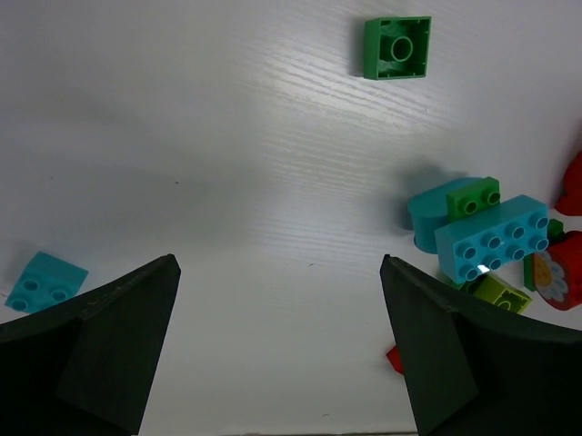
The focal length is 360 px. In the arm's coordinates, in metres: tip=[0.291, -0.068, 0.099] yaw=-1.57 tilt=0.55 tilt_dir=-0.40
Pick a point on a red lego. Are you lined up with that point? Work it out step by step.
Red lego: at (558, 263)
Going straight down, the gripper lands at: (249, 195)
Error right in the picture ≈ 0.235 m
Error up in the picture ≈ -0.065 m
Picture right, in the arm's axes = (cos(yaw), sin(yaw)) = (cos(-1.57), sin(-1.57)) = (0.001, -1.000)
Picture up, in the arm's axes = (-sin(yaw), cos(yaw)) = (1.000, 0.001)
Move = error right × picture right + error up × picture up = 0.235 × (0.001, -1.000) + (-0.065) × (1.000, 0.001) = (-0.065, -0.235) m
Target = tip + move = (0.291, -0.068) + (-0.065, -0.235) = (0.226, -0.303) m
Length of the move = √((-0.065)² + (-0.235)²) = 0.244 m
Lined up (within 0.02 m)? 0.244 ≥ 0.02, so no
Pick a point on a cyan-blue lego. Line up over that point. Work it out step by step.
Cyan-blue lego: at (492, 238)
Going straight down, the gripper lands at: (249, 195)
Error right in the picture ≈ 0.130 m
Error up in the picture ≈ -0.015 m
Picture right, in the arm's axes = (cos(yaw), sin(yaw)) = (cos(-1.57), sin(-1.57)) = (0.001, -1.000)
Picture up, in the arm's axes = (-sin(yaw), cos(yaw)) = (1.000, 0.001)
Move = error right × picture right + error up × picture up = 0.130 × (0.001, -1.000) + (-0.015) × (1.000, 0.001) = (-0.015, -0.130) m
Target = tip + move = (0.291, -0.068) + (-0.015, -0.130) = (0.276, -0.198) m
Length of the move = √((-0.015)² + (-0.130)²) = 0.131 m
Lined up to begin with (within 0.02 m)? 0.131 ≥ 0.02, so no
